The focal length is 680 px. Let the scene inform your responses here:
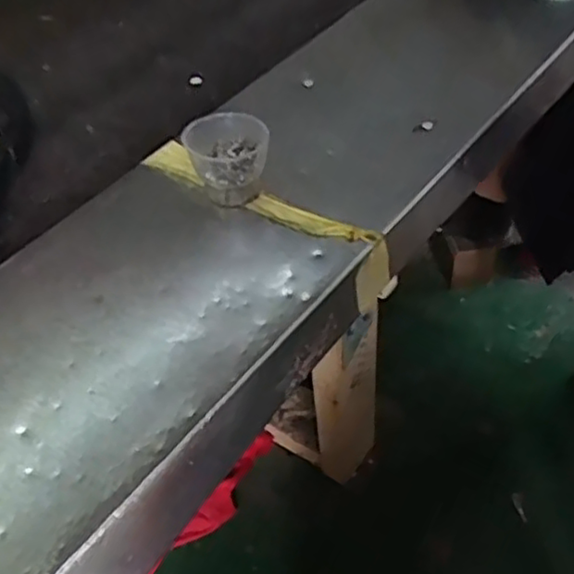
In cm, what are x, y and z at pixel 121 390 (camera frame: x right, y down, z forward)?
(-10.6, 6.8, 44.3)

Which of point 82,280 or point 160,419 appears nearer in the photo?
point 160,419

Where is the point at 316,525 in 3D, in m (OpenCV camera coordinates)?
(0.047, 0.386, 1.056)

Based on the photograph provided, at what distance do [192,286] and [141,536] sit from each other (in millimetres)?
184

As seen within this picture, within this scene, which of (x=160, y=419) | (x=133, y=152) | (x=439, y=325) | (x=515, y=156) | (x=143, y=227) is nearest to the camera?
(x=160, y=419)

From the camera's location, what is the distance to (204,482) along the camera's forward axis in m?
0.41

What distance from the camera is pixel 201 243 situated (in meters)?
0.54

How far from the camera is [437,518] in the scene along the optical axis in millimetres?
1066

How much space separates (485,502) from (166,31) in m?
0.84

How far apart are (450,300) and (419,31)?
2.241ft

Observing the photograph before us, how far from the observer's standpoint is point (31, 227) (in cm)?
63.8

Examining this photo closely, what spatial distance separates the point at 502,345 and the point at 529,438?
0.21 metres

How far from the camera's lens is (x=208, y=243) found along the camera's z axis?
0.54 m

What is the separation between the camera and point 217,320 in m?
0.47

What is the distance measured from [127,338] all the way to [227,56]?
1.570 feet

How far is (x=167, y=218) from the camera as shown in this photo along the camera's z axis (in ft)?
1.82

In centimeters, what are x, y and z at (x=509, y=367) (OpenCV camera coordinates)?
(42.8, 15.5, 126.3)

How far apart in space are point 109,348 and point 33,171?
28.8cm

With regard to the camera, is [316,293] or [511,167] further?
[511,167]

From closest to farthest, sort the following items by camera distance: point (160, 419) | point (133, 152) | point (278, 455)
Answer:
point (160, 419) < point (133, 152) < point (278, 455)

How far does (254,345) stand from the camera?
45.3 cm

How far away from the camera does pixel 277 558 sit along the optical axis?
1.03m
